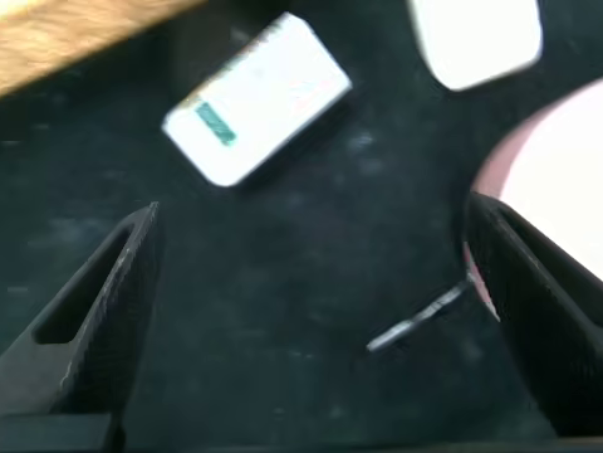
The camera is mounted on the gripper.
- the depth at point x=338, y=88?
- 0.194 m
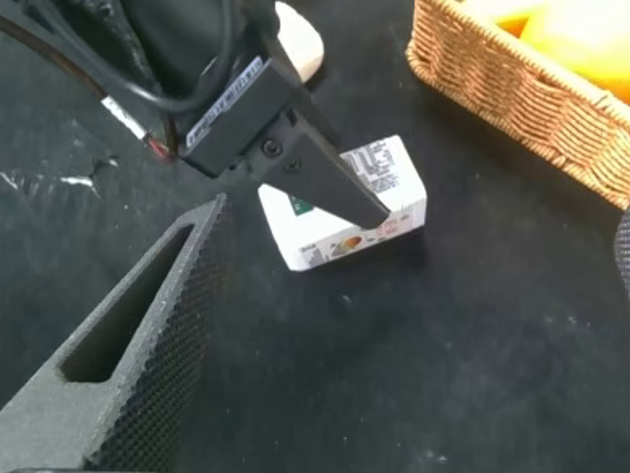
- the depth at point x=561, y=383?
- 0.258 m
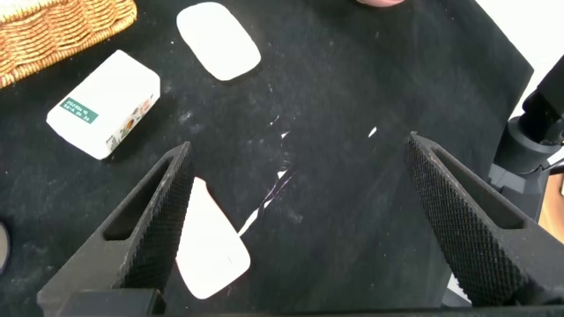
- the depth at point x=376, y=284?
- 0.305 m
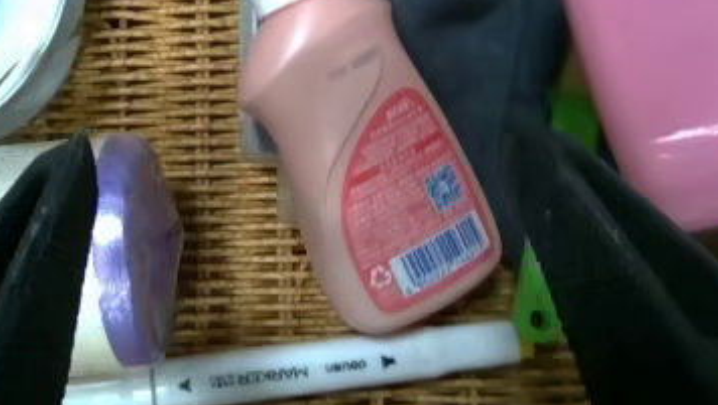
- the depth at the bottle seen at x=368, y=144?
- 0.179 m
